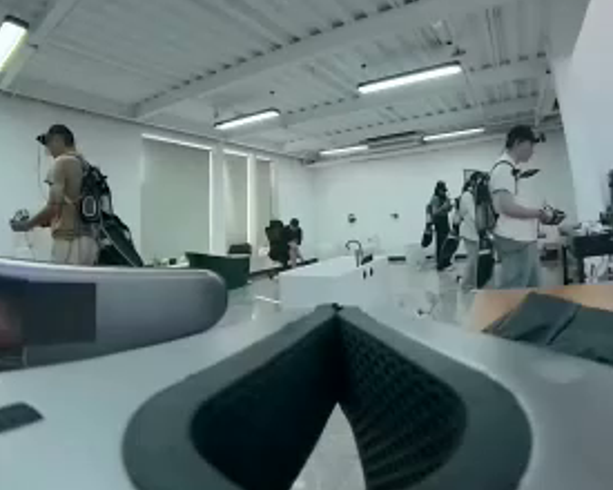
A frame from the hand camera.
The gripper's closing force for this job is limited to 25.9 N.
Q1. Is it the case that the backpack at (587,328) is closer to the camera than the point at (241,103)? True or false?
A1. true

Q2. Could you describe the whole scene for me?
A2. The view looks out over a large white room with a beamed ceiling and long strip lights. Several people are standing around, some wearing caps and backpacks and holding devices in their hands. Dark gripper jaws fill the bottom of the view, with a white counter and a tap further back.

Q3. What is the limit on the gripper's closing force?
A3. The closing force is limited to 25.9 N.

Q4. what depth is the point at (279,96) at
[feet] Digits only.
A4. 14.9

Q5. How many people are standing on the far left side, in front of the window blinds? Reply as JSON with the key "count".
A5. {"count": 1}

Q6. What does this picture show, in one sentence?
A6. It shows a bright white room seen from behind a dark gripper, with several people wearing backpacks working around it.

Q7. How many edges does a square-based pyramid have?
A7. Eight edges

